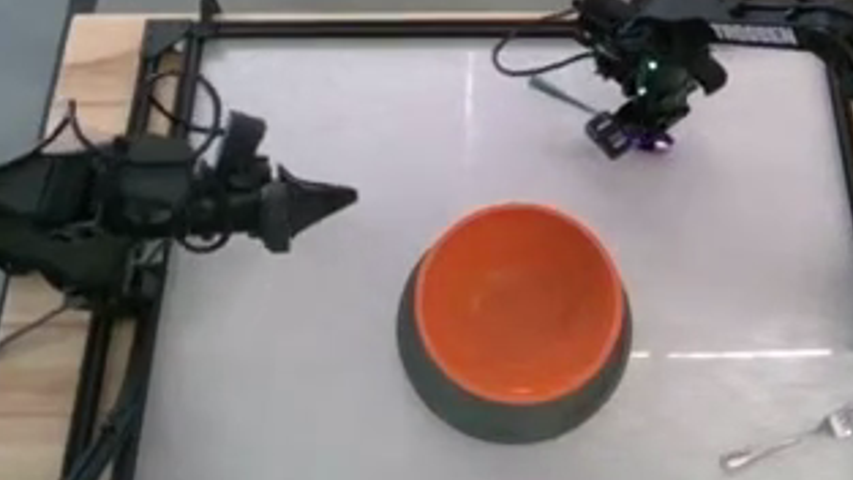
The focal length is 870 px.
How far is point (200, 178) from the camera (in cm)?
76.8
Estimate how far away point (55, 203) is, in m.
0.726
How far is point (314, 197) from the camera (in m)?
0.816
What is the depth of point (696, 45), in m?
0.875
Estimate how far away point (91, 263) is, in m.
0.902
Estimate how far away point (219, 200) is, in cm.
77.2
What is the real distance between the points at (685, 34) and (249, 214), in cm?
45.5
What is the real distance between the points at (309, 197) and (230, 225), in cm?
7.6
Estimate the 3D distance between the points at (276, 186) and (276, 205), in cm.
1.6
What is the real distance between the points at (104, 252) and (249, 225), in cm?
22.9
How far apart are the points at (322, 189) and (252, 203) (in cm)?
6.8
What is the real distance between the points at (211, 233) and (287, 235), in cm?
9.0
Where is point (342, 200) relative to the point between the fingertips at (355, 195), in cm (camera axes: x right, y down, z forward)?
-1.1, 0.5, -1.3
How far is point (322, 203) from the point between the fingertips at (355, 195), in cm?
3.7
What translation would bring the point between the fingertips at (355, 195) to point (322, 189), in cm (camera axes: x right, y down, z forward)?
-2.7, -0.7, -2.7
